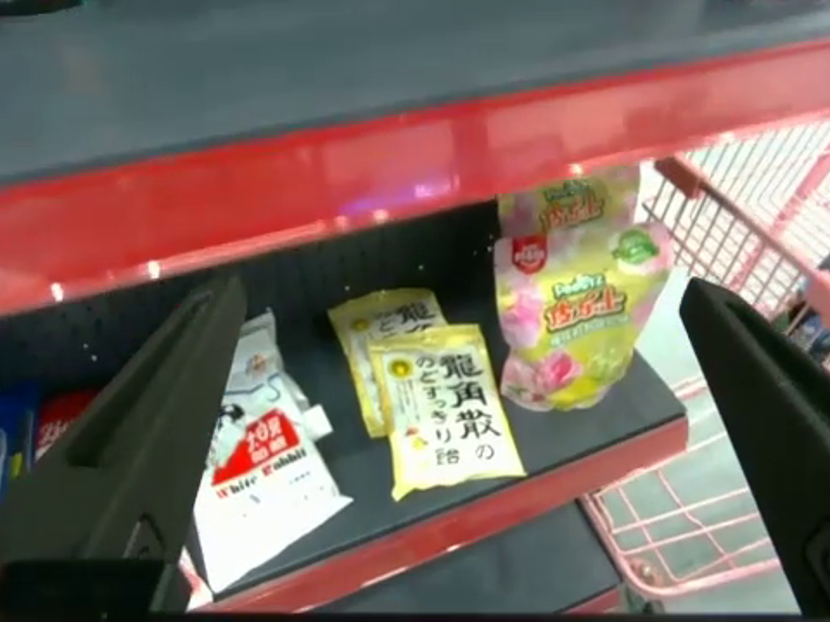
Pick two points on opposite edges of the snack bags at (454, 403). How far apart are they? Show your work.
Physical size ~ 12.3 cm
Opposite edges: (385, 417), (498, 395)
Size in pixels = sqrt((498 - 385)**2 + (417 - 395)**2) = 115 px
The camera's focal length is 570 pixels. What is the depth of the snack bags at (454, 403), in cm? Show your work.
Distance = focal length * physical size / size in pixels = 570 * 12.3 / 115 = 61.0 cm
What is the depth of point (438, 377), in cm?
61.2
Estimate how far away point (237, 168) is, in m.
0.209
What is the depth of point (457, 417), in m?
0.582
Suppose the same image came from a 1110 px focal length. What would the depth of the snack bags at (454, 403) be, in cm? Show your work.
Distance = focal length * physical size / size in pixels = 1110 * 12.3 / 115 = 118.7 cm
